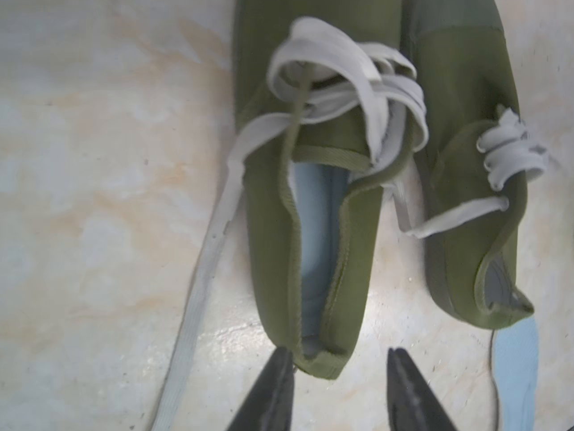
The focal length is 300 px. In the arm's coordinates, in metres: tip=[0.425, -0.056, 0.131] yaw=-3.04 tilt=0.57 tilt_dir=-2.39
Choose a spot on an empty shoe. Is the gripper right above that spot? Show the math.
Empty shoe: at (463, 90)
Where the gripper would land: (270, 273)
Error right in the picture ≈ 0.138 m
Error up in the picture ≈ 0.093 m
Picture right, in the arm's axes = (cos(yaw), sin(yaw)) = (cos(-3.04), sin(-3.04)) = (-0.995, -0.101)
Picture up, in the arm's axes = (-sin(yaw), cos(yaw)) = (0.101, -0.995)
Move = error right × picture right + error up × picture up = 0.138 × (-0.995, -0.101) + 0.093 × (0.101, -0.995) = (-0.128, -0.106) m
Target = tip + move = (0.425, -0.056) + (-0.128, -0.106) = (0.297, -0.162) m
Length of the move = √((-0.128)² + (-0.106)²) = 0.166 m
Lined up (within 0.02 m)? 0.166 ≥ 0.02, so no
